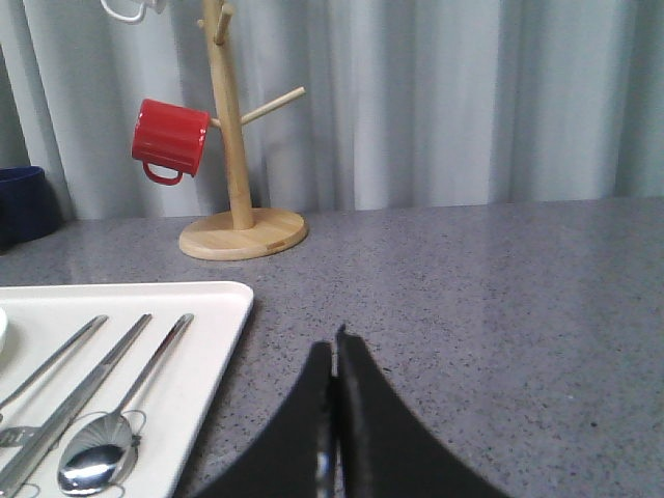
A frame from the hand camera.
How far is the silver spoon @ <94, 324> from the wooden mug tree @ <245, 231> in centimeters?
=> 20.4
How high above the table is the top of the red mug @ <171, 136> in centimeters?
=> 15.5
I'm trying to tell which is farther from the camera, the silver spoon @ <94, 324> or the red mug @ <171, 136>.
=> red mug
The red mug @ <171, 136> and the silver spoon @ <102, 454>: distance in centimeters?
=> 32.3
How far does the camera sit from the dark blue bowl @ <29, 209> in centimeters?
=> 63.0
